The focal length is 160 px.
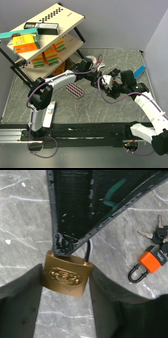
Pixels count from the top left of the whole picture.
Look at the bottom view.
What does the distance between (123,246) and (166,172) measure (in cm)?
26.0

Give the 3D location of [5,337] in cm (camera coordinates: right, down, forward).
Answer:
(-3.5, 3.7, 6.9)

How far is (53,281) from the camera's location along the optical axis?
128 mm

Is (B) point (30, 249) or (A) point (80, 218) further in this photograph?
(B) point (30, 249)

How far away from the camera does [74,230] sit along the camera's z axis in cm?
10.3

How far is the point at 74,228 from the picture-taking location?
10.3cm

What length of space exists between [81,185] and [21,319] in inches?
3.17

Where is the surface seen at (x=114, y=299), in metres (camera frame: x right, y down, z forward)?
(0.013, 0.020, 0.071)

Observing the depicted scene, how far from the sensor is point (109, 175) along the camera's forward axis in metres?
0.085

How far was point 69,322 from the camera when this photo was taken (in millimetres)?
328

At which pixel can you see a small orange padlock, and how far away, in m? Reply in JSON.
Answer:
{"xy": [150, 261], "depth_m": 0.331}

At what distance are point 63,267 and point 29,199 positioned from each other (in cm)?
20.8

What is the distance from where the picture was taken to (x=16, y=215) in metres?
0.277

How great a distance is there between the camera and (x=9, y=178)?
0.266 m

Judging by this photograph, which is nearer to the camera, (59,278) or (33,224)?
(59,278)

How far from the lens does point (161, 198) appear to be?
1.120 feet

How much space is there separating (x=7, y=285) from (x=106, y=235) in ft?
0.836
